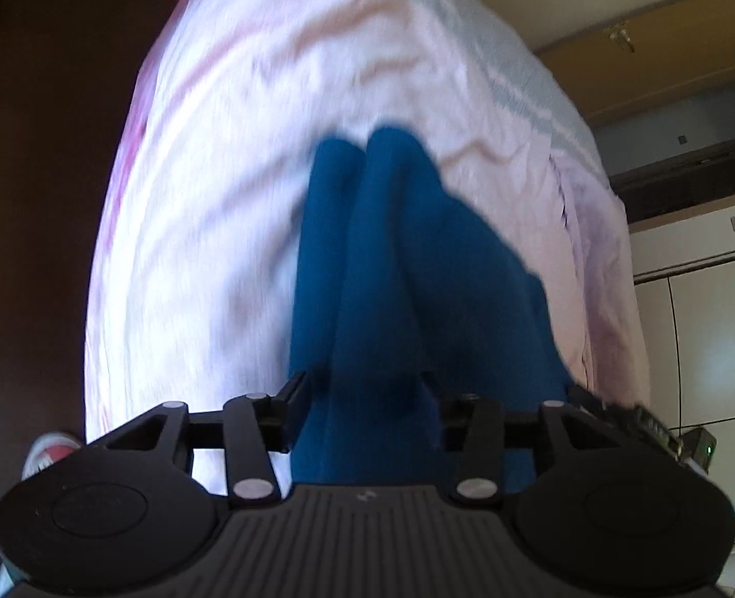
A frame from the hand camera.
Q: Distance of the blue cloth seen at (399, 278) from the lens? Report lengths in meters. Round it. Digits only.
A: 0.18
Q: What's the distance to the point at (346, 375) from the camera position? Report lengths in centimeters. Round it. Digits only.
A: 16
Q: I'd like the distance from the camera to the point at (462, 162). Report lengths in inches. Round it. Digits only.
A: 14
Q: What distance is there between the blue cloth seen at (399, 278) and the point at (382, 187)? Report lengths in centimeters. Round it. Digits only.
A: 6
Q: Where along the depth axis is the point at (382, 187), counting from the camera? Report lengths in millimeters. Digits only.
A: 206
